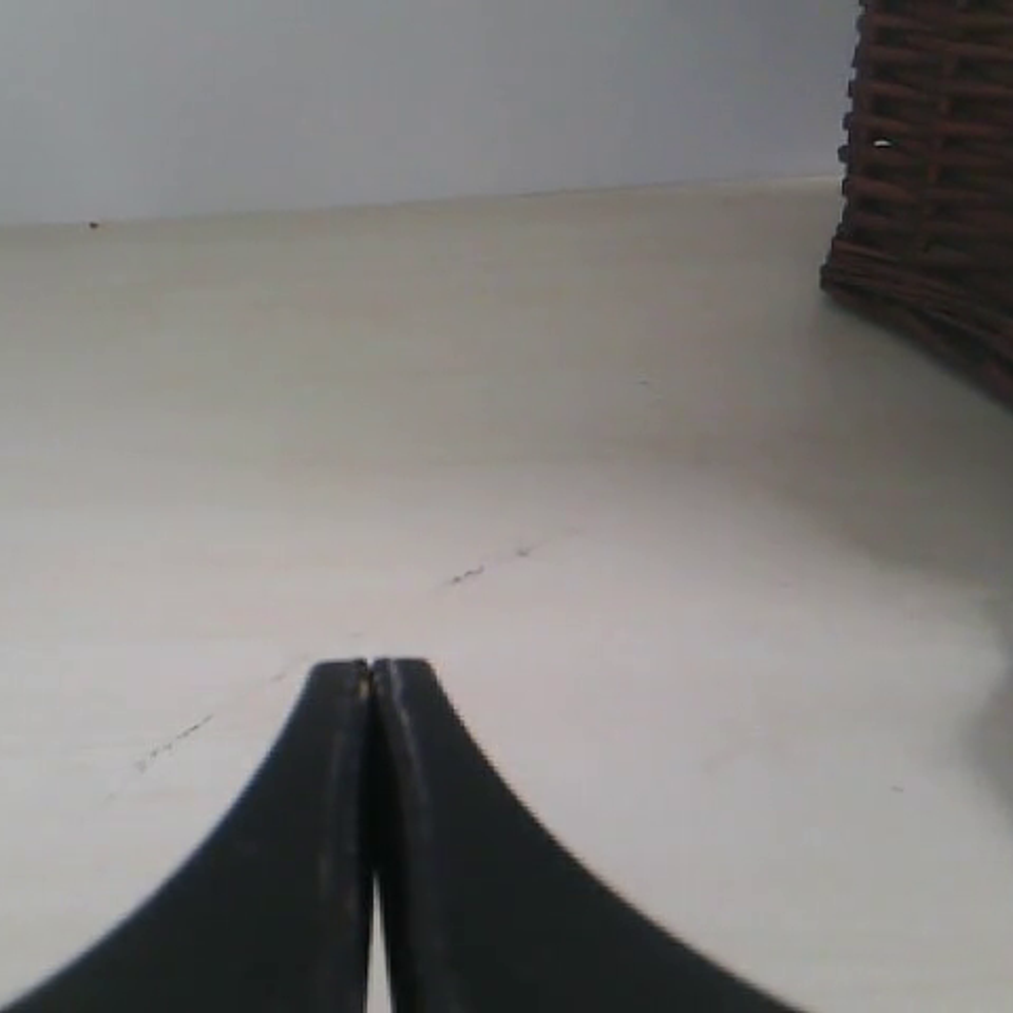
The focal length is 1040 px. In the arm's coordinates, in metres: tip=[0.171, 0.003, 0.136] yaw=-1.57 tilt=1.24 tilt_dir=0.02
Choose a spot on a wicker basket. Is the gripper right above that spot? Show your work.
Wicker basket: pixel (933, 254)
Spot straight below the gripper: below the picture
Offset right in the picture ≈ 0.232 m
Offset up in the picture ≈ 0.325 m
Picture right, in the arm's axes = (cos(yaw), sin(yaw)) = (cos(-1.57), sin(-1.57)) = (0.001, -1.000)
Picture up, in the arm's axes = (-sin(yaw), cos(yaw)) = (1.000, 0.001)
Move = offset right * picture right + offset up * picture up = 0.232 * (0.001, -1.000) + 0.325 * (1.000, 0.001) = (0.325, -0.232) m
Goal = tip + move = (0.171, 0.003) + (0.325, -0.232) = (0.496, -0.229) m
Distance to move = sqrt(0.325^2 + (-0.232)^2) = 0.399 m
Lined up (within 0.02 m)? 0.399 >= 0.02, so no
